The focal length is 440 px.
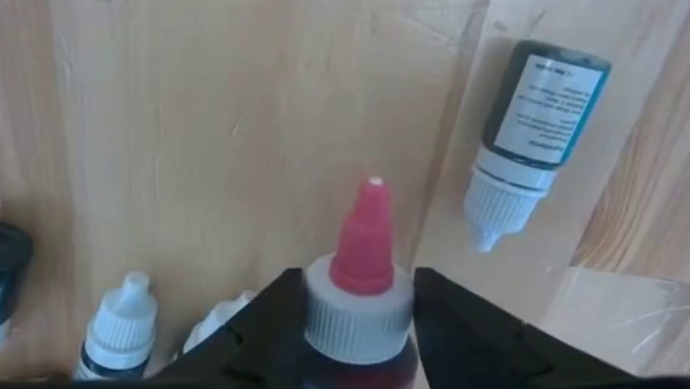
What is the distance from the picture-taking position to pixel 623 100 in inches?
4.35

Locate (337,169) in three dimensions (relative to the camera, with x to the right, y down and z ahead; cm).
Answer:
(-0.2, -0.6, 11.3)

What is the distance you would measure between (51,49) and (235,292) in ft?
0.25

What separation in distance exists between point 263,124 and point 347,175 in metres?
0.02

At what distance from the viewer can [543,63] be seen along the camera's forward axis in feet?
0.30

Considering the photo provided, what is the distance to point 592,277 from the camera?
131mm

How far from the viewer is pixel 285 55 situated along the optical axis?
10.2cm

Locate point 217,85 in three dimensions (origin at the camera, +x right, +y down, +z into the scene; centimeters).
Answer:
(-3.0, -2.6, 10.3)

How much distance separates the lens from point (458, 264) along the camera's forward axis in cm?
12.6

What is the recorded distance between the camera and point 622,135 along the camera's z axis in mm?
114

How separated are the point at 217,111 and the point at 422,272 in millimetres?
62

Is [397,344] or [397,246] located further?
[397,246]

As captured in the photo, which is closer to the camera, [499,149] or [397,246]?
[499,149]

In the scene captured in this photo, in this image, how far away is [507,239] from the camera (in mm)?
124

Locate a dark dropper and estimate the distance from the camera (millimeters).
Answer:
(533, 131), 95 millimeters

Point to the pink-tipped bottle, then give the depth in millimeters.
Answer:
[355, 318], 91 millimeters

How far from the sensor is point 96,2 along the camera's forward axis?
0.311 feet

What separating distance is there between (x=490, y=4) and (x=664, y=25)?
0.131 ft
